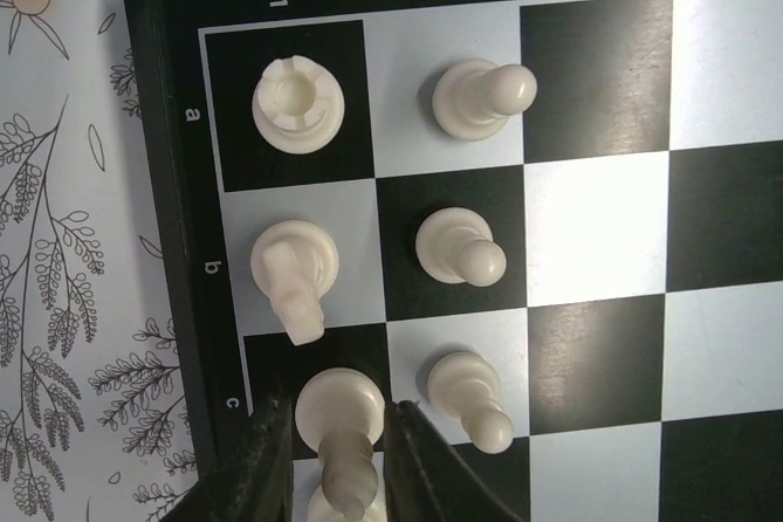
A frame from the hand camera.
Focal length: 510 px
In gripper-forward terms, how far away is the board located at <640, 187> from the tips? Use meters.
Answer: Close to 0.033 meters.
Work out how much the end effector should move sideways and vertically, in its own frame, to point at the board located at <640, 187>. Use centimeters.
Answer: The gripper should go 6.5 centimeters right and 3.7 centimeters up.
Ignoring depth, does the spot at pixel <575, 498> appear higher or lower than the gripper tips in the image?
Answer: The spot at pixel <575, 498> is lower in the image.
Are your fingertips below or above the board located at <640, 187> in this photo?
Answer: The fingertips appear below the board located at <640, 187> in the photo.
